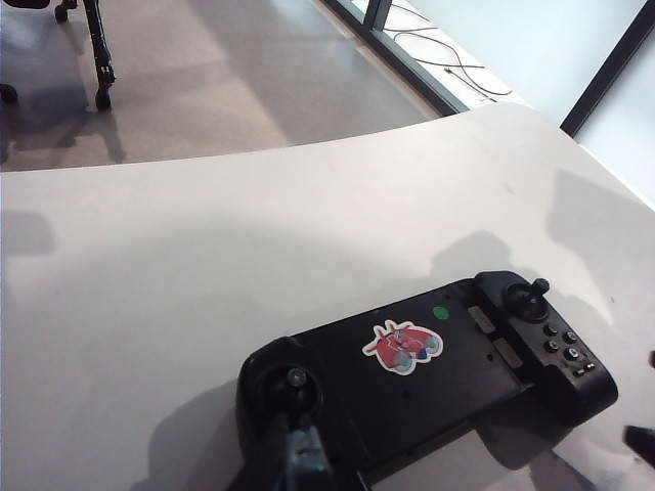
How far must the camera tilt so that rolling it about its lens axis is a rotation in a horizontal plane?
Approx. 43°.
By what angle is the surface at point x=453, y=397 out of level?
Approx. 3°.
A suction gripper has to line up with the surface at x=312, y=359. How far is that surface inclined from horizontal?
Approx. 30°.
